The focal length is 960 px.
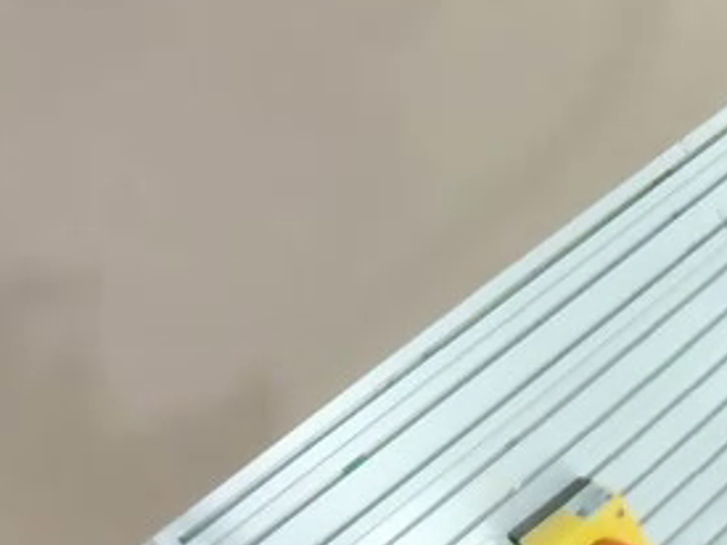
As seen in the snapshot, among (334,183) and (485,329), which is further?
(485,329)

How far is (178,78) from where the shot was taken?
0.47 metres

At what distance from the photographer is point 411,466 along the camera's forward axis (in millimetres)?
652

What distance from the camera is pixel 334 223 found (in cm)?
49.4

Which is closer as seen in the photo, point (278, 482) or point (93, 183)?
point (93, 183)

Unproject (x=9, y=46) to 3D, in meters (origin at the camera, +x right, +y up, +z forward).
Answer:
(-0.177, 0.111, 0.447)

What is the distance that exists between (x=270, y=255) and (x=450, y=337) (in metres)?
0.21

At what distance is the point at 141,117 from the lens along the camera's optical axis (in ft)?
1.53

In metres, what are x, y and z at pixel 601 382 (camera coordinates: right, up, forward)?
(0.175, -0.081, 0.692)

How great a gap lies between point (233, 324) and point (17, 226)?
0.12 metres

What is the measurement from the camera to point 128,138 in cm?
46.5

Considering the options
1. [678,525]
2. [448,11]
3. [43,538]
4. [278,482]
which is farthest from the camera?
[678,525]

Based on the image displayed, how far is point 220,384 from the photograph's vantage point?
47.9 cm

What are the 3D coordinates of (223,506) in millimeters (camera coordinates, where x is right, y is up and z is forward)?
(-95, -152, 618)

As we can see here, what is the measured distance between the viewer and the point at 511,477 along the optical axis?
2.207ft

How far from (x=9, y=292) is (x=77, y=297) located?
3.5cm

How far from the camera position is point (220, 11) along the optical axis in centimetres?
47.6

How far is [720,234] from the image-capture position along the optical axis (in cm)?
71.9

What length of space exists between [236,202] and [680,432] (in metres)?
0.42

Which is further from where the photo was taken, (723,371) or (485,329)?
(723,371)

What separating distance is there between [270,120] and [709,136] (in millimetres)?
393

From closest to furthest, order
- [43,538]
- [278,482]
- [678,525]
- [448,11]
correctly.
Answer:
1. [43,538]
2. [448,11]
3. [278,482]
4. [678,525]

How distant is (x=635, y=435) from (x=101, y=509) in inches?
16.25
